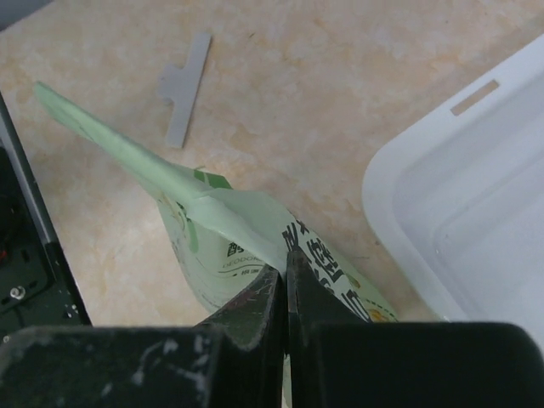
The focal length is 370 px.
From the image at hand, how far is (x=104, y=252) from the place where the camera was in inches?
16.77

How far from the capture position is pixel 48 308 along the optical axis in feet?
1.380

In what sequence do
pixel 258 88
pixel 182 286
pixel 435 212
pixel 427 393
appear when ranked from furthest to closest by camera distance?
1. pixel 258 88
2. pixel 182 286
3. pixel 435 212
4. pixel 427 393

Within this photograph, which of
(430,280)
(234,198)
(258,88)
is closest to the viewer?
(234,198)

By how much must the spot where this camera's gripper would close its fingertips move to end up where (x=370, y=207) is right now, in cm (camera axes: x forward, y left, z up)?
(8.3, -5.6, 1.9)

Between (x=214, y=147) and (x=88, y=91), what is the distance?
0.620 ft

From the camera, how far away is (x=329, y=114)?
40.9cm

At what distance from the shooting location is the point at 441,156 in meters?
0.251

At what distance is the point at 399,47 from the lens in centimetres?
41.0

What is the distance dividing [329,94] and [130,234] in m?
0.274

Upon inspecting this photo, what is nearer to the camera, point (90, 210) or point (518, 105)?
point (518, 105)

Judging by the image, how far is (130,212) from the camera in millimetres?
430

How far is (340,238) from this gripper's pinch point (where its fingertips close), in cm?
23.7

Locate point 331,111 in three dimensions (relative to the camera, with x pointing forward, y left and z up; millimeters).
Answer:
(409, -68, 103)

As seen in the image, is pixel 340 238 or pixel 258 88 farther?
pixel 258 88

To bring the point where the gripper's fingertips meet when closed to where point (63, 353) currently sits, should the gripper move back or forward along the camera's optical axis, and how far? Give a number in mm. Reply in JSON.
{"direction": "back", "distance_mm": 115}

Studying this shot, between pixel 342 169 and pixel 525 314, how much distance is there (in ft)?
0.740

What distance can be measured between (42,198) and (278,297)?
1.513 feet

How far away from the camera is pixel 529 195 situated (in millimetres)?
345

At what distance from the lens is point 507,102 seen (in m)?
0.239

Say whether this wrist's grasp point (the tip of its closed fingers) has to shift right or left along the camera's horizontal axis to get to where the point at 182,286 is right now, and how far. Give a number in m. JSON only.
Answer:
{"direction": "left", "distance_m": 0.102}

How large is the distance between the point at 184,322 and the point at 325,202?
0.194 metres

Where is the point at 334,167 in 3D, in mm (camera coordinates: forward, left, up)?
(394, -68, 39)

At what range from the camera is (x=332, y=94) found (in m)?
0.413

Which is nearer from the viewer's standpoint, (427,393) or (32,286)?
(427,393)

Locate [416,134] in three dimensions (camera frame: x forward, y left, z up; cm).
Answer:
(23.6, -9.5, 4.6)

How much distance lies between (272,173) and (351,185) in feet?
0.286
